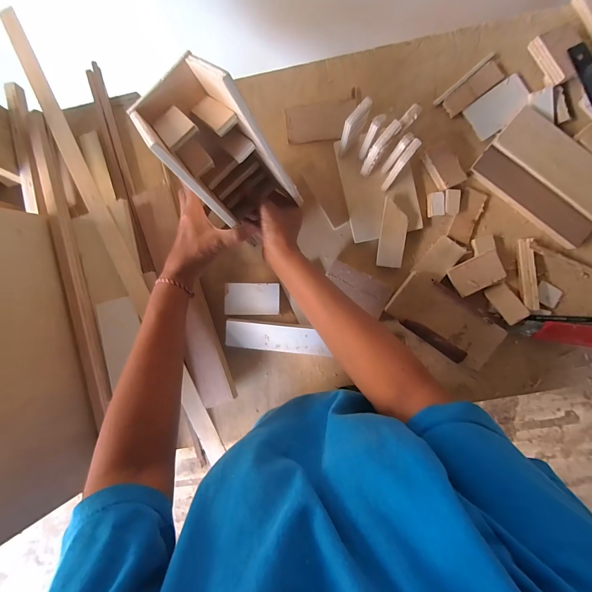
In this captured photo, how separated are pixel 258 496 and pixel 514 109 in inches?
22.21

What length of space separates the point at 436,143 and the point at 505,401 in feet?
4.005

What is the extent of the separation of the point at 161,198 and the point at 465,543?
48.6 cm

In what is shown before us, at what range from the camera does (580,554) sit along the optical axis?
0.509ft

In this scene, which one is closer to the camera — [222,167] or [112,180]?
[222,167]

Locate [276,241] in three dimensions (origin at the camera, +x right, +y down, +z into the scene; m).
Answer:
(-0.024, -0.066, 0.364)

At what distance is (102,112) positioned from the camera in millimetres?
454

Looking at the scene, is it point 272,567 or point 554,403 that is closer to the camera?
point 272,567

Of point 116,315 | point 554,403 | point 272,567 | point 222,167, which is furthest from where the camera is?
point 554,403

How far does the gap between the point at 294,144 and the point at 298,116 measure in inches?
1.53

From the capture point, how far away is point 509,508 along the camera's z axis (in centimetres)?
17.9

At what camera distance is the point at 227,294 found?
439 millimetres

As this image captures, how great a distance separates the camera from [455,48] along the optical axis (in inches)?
17.08

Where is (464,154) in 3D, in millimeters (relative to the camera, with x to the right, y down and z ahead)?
(242, -203, 430)

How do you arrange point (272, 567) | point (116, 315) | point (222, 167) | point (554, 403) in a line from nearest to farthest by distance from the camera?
point (272, 567), point (222, 167), point (116, 315), point (554, 403)

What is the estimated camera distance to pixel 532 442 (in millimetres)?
1233

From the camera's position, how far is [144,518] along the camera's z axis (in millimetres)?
233

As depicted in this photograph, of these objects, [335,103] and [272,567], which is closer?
[272,567]

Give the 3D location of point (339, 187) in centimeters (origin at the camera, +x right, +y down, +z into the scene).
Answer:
(6.4, -15.8, 43.7)

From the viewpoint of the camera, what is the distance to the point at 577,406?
124.2 centimetres

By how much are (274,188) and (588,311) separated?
48.4 cm

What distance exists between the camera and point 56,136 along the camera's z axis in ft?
1.442

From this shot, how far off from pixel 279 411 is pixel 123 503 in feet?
0.535
